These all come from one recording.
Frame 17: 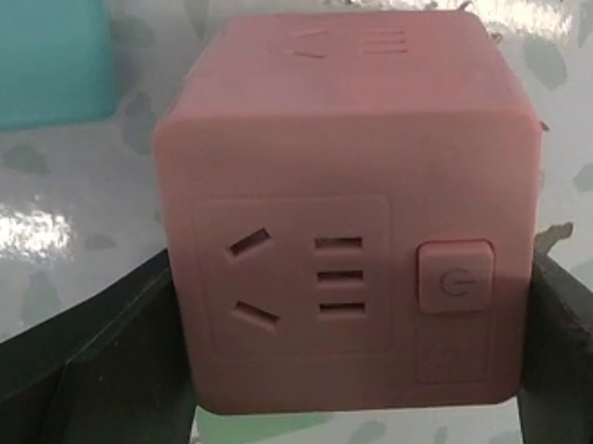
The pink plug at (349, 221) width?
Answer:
approx. 2.2 in
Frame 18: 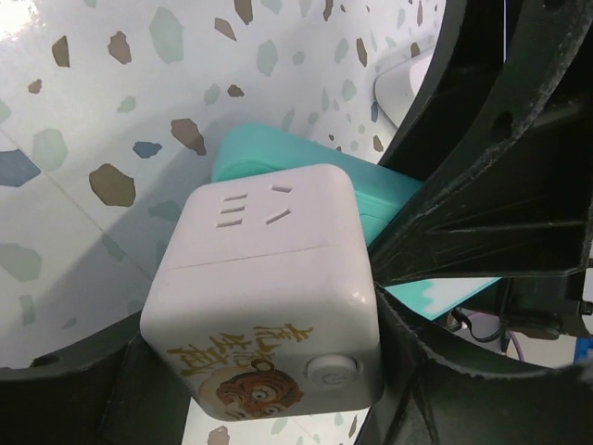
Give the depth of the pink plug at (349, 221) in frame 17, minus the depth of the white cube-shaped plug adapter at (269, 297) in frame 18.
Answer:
1.1 in
